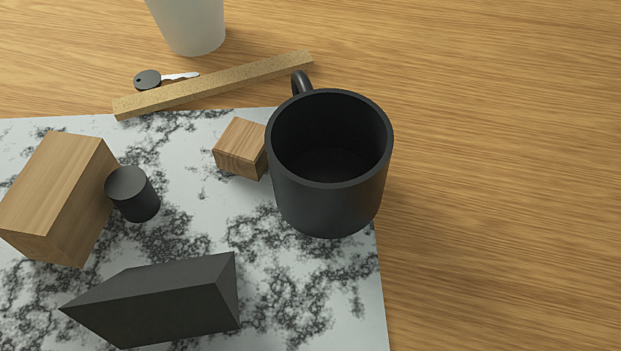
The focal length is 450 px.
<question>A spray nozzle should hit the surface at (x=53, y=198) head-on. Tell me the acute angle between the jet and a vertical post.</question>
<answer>about 0 deg</answer>
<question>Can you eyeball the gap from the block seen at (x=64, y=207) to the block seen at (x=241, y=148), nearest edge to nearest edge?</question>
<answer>about 7 cm</answer>
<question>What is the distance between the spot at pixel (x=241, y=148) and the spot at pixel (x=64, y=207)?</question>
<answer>about 11 cm</answer>
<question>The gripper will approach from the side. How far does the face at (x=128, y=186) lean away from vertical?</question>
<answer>about 90 deg</answer>
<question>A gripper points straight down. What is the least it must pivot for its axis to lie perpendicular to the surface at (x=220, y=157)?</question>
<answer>about 90 deg</answer>
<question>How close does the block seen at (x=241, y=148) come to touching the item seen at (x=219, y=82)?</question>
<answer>about 5 cm</answer>
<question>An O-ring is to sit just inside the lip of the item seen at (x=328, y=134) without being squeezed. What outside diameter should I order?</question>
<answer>about 7 cm</answer>
